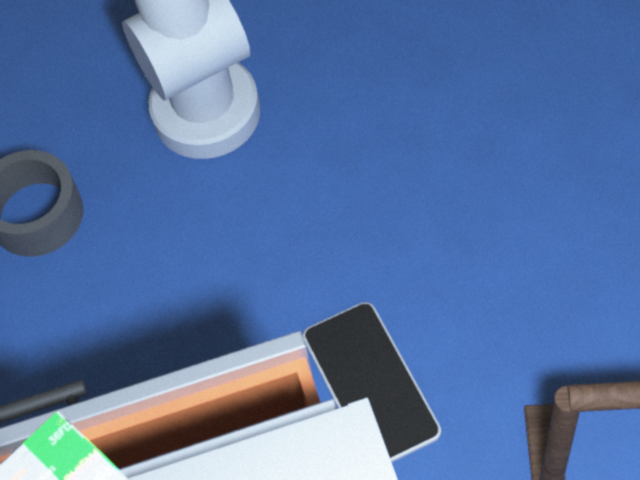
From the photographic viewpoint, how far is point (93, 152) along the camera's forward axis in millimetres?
1435

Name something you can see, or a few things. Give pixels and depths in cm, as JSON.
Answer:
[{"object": "phone", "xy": [374, 374], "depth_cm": 127.7}]

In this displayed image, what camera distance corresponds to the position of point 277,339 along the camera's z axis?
0.861 meters

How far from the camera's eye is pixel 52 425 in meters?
0.493

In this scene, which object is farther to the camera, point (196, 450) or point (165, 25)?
point (165, 25)

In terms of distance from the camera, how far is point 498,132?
140.6 centimetres

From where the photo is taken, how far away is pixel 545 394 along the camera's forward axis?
1.262 metres

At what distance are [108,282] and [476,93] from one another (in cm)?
43.5

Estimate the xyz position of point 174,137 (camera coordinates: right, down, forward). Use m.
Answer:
(-0.151, -0.106, 1.396)

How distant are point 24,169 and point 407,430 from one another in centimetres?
48.4

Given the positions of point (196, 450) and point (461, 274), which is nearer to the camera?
point (196, 450)

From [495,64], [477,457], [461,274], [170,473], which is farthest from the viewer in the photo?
[495,64]

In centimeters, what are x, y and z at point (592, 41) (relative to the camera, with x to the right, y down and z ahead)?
(29.4, -21.4, 145.1)

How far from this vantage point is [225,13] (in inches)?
50.93

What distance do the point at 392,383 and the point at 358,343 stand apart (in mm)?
53

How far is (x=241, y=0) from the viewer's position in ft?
4.980

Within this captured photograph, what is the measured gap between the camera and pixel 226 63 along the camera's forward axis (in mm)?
1322

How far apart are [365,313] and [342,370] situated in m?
0.064
